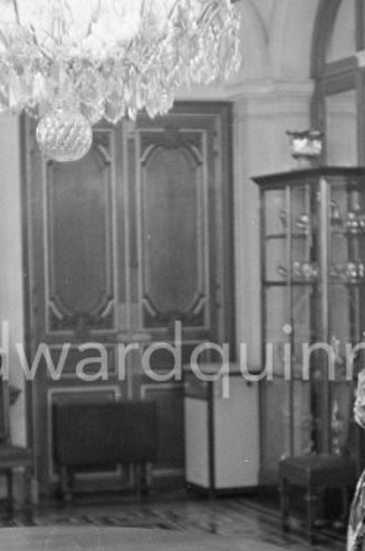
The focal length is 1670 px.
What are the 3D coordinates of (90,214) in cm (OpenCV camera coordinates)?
(-65, -42, 1175)

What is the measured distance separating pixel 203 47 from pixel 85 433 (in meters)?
5.70

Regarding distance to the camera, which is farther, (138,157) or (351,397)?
(138,157)

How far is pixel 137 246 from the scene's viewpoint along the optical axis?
11.8 meters

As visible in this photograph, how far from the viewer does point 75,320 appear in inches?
458

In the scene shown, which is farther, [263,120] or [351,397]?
[263,120]

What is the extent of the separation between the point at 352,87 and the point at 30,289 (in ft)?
8.50

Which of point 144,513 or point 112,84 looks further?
point 144,513

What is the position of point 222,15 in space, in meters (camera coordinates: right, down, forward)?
(0.14, -0.94, 6.14)

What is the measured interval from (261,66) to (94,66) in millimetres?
5823

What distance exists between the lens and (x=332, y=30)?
38.0 ft

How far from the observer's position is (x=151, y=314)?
11.8m

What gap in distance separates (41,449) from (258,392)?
1.57 metres

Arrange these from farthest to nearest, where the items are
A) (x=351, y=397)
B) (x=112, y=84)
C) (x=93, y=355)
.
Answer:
(x=93, y=355) → (x=351, y=397) → (x=112, y=84)

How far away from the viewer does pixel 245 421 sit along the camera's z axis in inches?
450

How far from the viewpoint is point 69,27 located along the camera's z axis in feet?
19.8

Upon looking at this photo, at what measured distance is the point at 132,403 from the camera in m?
11.6

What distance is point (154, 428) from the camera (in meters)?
11.6

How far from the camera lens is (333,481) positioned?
966cm

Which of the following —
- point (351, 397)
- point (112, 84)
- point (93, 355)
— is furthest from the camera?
point (93, 355)

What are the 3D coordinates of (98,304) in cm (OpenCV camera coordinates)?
(-59, 20, 1171)

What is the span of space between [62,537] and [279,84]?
6.61m

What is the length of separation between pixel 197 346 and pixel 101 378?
0.74 m
